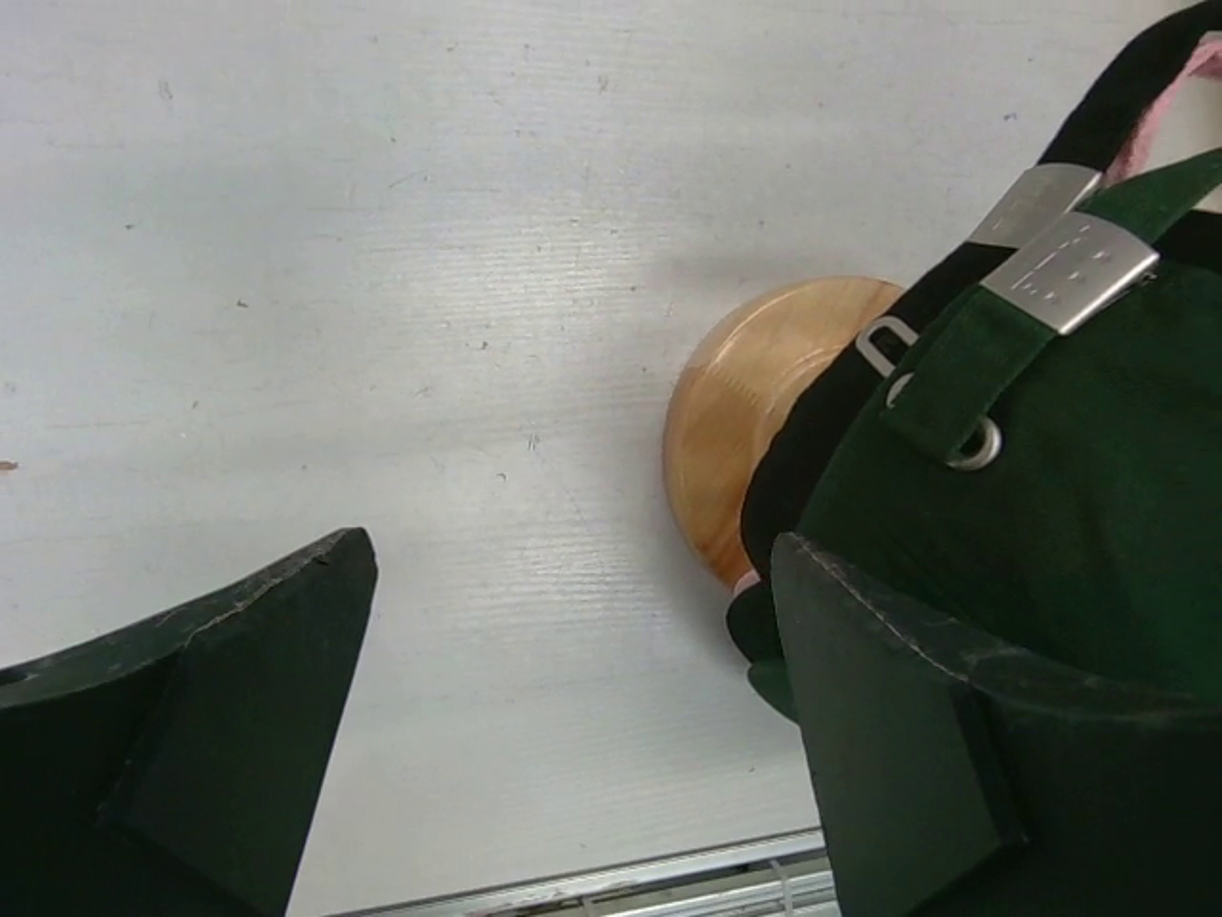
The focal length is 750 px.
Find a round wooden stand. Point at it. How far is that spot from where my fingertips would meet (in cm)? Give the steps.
Where the fingertips would meet: pixel (569, 550), depth: about 14.9 cm
Round wooden stand: pixel (749, 371), depth: about 31.3 cm
Forward = object depth - fingertip depth = 31.3 - 14.9 = 16.4 cm
Right of the fingertips: about 6.9 cm
Down from the fingertips: about -5.6 cm
Distance = sqrt(forward^2 + right^2 + down^2) = sqrt(16.4^2 + 6.9^2 + (-5.6)^2) = 18.7 cm
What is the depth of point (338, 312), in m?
0.298
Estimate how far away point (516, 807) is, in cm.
33.9
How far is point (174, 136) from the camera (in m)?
0.279
